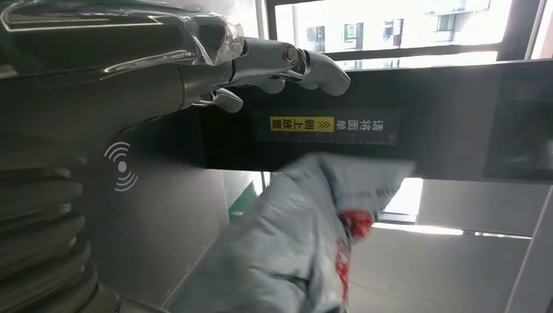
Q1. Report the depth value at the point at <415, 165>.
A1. 36 cm

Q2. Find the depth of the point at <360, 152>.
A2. 38 cm

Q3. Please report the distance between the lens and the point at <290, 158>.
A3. 42 cm

